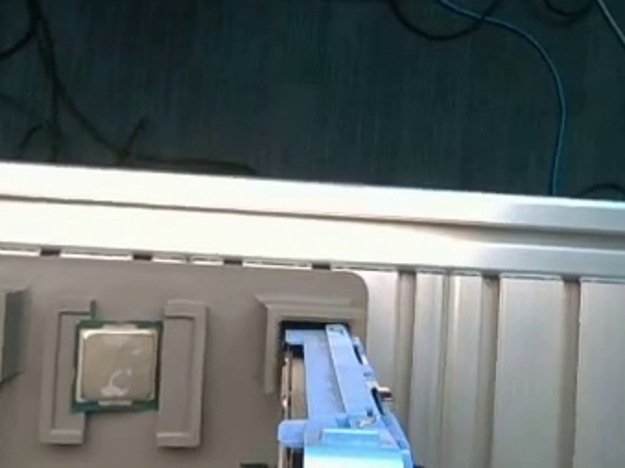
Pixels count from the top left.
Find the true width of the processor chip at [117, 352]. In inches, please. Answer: 1.3 inches
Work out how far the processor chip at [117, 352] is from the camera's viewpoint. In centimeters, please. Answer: About 30.4 centimeters from the camera.
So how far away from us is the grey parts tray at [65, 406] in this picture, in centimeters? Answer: Somewhere near 30.0 centimeters.
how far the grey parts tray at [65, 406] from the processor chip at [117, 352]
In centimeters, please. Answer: Straight line: 3.0 centimeters.
